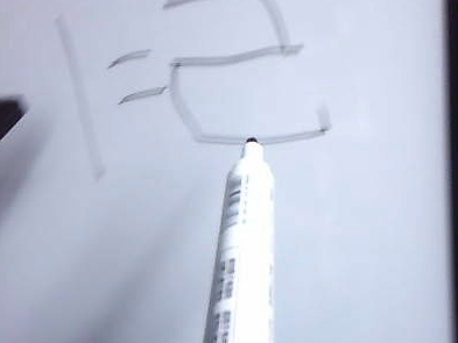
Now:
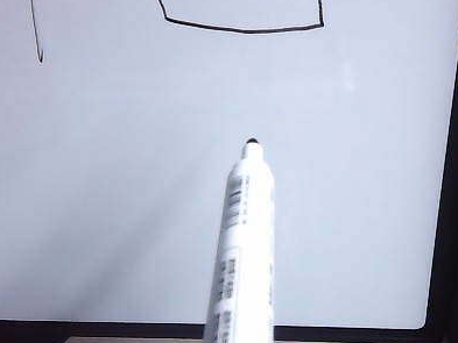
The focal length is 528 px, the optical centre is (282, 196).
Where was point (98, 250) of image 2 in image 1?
[155, 321]
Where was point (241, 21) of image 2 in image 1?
[258, 134]
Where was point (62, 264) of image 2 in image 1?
[126, 334]
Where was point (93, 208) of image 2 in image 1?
[149, 288]
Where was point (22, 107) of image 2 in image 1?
[85, 214]
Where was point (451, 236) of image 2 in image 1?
out of view
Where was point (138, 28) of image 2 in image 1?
[174, 147]
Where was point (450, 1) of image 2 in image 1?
[431, 104]
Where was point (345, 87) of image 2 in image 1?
[351, 177]
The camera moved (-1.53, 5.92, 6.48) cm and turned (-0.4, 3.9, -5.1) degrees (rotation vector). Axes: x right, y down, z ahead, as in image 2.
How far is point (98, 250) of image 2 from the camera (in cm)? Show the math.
Same point in image 1: (155, 321)
Lens distortion: small
With the camera's turn undone = (155, 321) rotated by (0.4, -3.9, 5.1) degrees = (106, 306)
Disparity in y = 306 - 250 = 56 px
Pixels from centre = 306 - 196 = 110 px
Depth = (focal length · move down - pixels from centre · move ahead) / disparity = (528 · 5.92 - 110 · 6.48) / 56 = (3125.76 - 712.8) / 56 = 2412.96 / 56 = 43.1 cm
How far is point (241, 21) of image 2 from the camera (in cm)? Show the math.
Same point in image 1: (258, 134)
Lens distortion: small
With the camera's turn undone = (258, 134) rotated by (0.4, -3.9, 5.1) degrees = (228, 126)
Disparity in y = 126 - 21 = 105 px
Pixels from centre = 126 - 196 = -70 px
Depth = (focal length · move down - pixels from centre · move ahead) / disparity = (528 · 5.92 - (-70) · 6.48) / 105 = (3125.76 - (-453.6)) / 105 = 3579.36 / 105 = 34.1 cm
